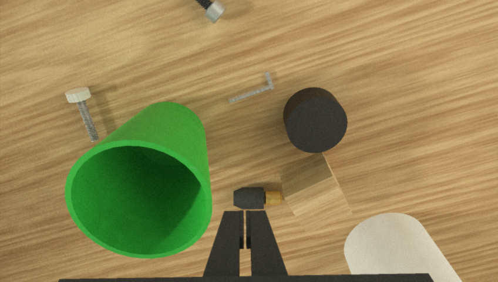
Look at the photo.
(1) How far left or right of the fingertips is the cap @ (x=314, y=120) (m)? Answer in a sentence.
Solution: Measured sideways from the fingers, the position of the cap @ (x=314, y=120) is 0.046 m right.
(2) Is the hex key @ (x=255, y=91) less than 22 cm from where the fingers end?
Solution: yes
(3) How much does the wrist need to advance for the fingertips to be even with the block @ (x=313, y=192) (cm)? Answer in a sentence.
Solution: The approach-axis offset between the TCP and the block @ (x=313, y=192) is 7.8 cm.
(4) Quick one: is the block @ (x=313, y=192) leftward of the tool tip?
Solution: no
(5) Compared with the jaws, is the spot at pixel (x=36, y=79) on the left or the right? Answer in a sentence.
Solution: Relative to my fingers, the spot at pixel (x=36, y=79) is on my left.
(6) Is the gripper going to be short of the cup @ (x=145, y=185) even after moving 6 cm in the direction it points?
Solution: yes
